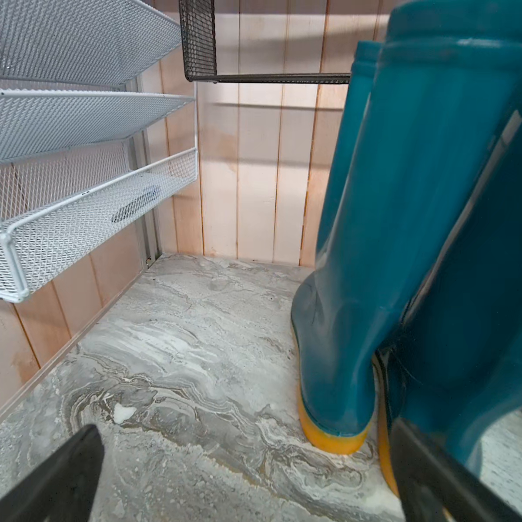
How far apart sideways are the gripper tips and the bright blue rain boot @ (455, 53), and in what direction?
68 millimeters to the right
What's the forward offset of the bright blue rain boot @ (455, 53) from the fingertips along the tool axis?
approx. 53 millimeters
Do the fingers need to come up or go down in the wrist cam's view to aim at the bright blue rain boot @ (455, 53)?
up
